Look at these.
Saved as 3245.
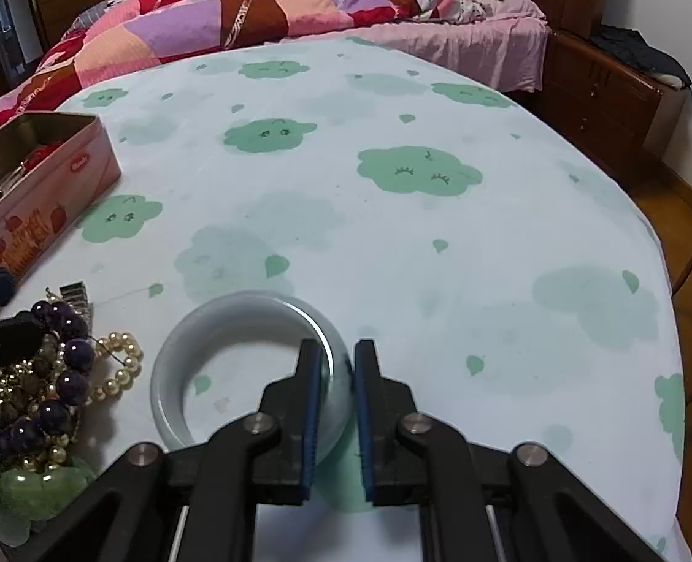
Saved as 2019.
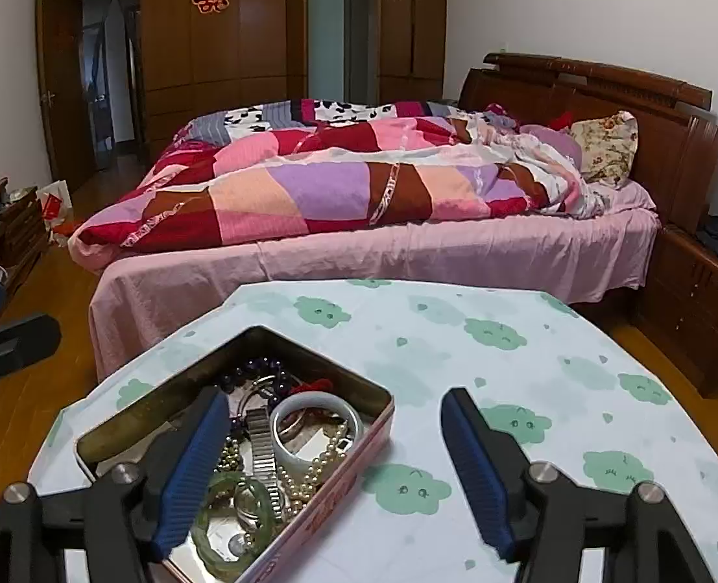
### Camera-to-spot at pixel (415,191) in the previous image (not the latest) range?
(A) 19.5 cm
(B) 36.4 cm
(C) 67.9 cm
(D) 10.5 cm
A

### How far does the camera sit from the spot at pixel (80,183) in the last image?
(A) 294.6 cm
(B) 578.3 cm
A

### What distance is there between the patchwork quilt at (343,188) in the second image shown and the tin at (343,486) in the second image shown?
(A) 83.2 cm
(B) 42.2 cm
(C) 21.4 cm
A

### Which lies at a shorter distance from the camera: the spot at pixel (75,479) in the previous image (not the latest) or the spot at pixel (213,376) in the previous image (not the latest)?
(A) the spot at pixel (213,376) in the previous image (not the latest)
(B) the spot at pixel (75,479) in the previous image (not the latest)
B

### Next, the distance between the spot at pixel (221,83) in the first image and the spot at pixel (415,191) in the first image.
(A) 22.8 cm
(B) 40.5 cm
A

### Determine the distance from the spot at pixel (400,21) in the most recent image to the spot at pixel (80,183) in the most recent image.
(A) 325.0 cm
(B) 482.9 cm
A

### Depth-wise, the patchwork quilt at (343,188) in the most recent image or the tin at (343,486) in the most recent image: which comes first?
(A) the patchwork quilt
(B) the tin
B

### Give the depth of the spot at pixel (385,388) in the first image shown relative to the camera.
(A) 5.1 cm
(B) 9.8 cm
B

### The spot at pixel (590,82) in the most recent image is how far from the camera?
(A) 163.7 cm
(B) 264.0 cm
A

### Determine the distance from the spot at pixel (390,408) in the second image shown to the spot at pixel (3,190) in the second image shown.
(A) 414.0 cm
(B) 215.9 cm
B

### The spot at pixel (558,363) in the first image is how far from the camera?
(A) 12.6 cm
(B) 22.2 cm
A

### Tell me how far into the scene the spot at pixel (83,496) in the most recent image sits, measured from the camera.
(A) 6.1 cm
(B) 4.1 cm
A

